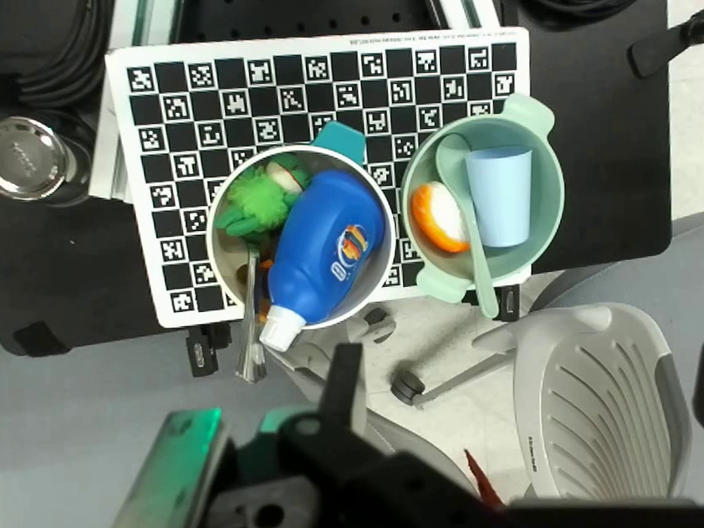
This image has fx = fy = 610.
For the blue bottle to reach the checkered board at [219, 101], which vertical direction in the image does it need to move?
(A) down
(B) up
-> (B)
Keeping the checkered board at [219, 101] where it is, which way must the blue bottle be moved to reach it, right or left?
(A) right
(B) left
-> (B)
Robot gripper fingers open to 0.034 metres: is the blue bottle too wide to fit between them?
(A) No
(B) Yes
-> (B)
